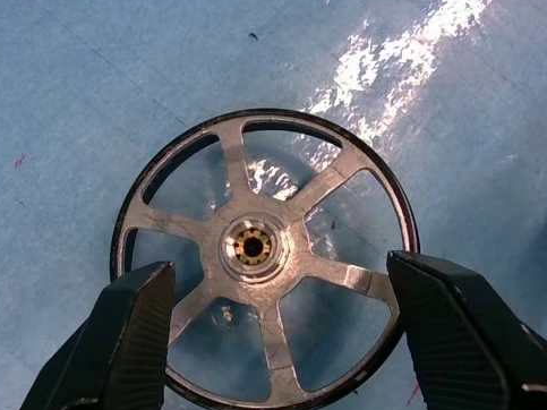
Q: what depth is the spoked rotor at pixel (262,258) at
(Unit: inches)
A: about 4.3 in
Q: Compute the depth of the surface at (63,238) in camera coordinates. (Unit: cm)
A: about 12.8 cm
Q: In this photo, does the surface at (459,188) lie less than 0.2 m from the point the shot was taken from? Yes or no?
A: yes
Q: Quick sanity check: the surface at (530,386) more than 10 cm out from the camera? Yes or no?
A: no
